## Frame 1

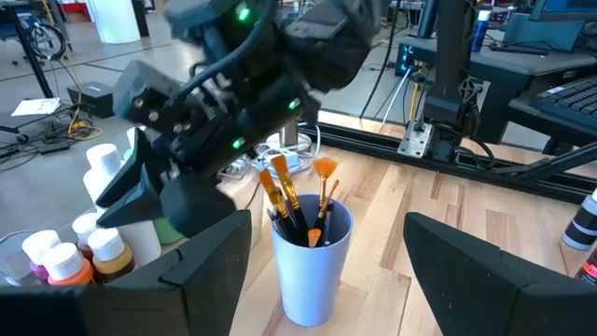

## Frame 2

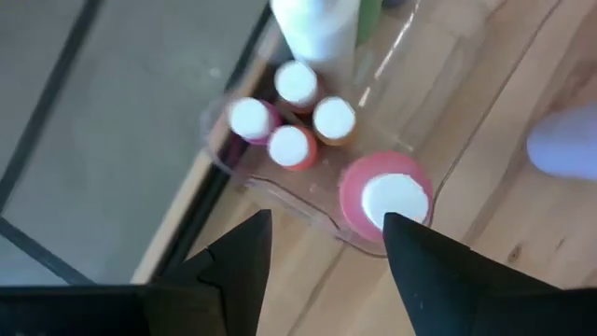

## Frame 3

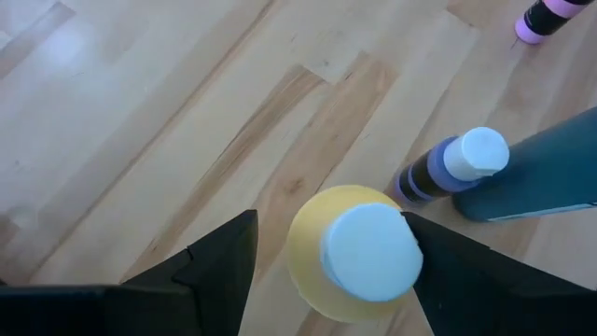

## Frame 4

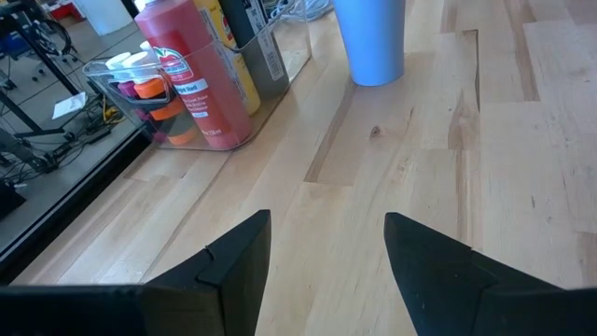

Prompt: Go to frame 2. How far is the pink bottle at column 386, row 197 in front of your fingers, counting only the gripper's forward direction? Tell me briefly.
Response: About 1.0 inches along the axis.

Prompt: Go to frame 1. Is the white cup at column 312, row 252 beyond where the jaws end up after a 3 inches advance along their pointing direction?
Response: Yes

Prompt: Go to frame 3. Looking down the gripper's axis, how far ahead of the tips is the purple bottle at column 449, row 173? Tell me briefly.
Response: 2.8 inches ahead.

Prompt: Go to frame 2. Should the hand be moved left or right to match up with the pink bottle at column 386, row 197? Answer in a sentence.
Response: I'm going with right.

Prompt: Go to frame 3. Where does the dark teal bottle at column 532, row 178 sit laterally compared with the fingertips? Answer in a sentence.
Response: My estimate is 5.0 inches to the right.

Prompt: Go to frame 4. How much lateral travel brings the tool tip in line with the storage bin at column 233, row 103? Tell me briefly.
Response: Estimate: 3.0 inches to the left.

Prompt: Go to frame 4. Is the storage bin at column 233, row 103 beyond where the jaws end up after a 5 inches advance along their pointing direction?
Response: Yes

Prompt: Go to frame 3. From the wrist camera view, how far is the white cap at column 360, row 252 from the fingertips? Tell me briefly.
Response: 1.0 inches in a straight line.

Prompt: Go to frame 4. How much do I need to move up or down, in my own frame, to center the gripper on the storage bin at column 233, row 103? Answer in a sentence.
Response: Offset is 0.7 inches up.

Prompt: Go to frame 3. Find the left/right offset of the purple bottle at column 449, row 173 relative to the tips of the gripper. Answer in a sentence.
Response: It comes to 3.1 inches to the right.

